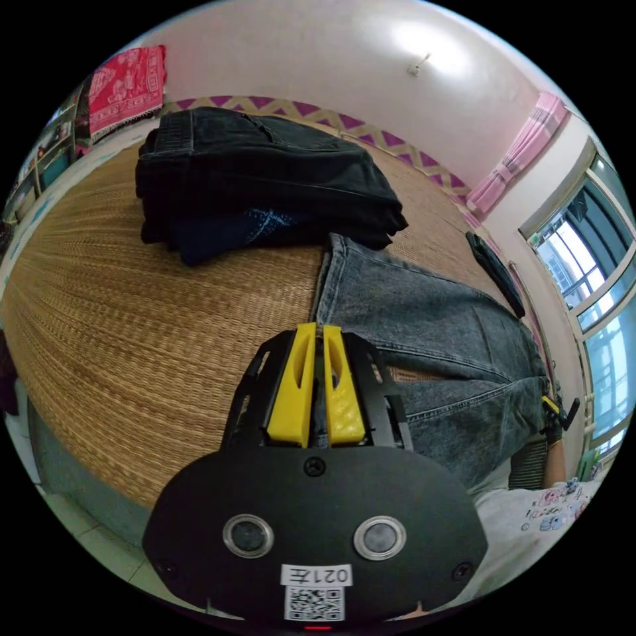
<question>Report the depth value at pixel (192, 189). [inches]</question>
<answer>The distance from the camera to pixel (192, 189) is 4.1 inches.</answer>
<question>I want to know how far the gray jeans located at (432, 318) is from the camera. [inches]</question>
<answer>The camera is separated from the gray jeans located at (432, 318) by 9.5 inches.</answer>
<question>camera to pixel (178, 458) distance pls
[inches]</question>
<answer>The estimated depth of pixel (178, 458) from the camera is 3.3 inches.</answer>
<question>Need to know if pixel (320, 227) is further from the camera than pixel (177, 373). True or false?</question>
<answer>true</answer>
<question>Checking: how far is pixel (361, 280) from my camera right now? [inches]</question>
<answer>The camera's distance to pixel (361, 280) comes out to 8.5 inches.</answer>
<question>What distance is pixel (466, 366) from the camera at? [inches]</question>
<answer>The z-distance from the camera to pixel (466, 366) is 8.7 inches.</answer>
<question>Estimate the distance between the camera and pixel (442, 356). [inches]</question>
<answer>The image puts pixel (442, 356) at a depth of 8.2 inches.</answer>
